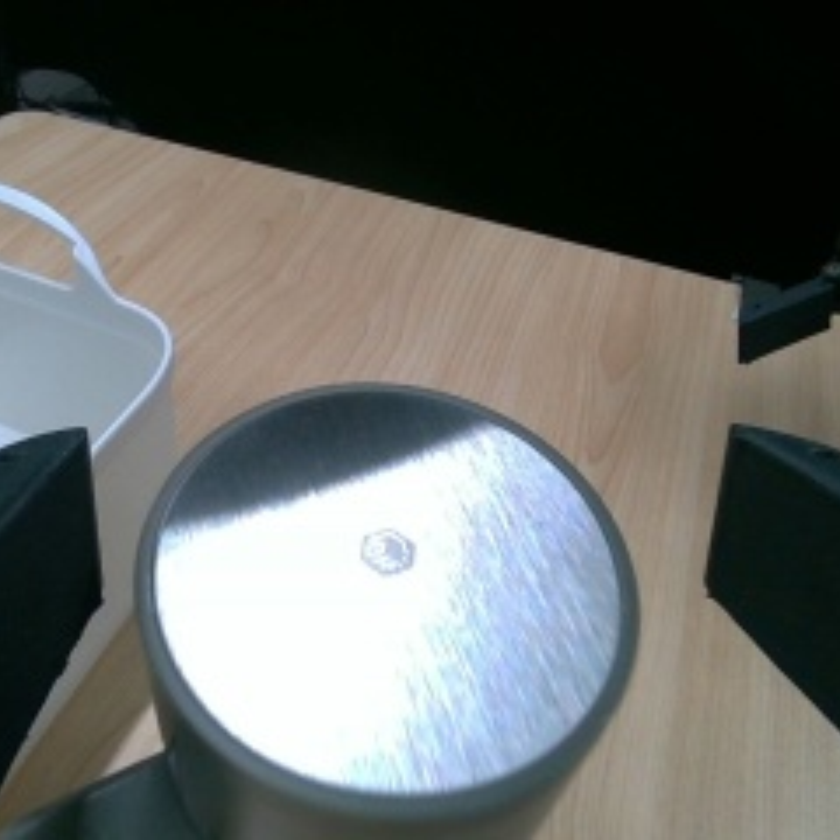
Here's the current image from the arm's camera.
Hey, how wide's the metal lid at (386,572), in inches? 2 in
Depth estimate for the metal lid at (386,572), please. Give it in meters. 0.08 m
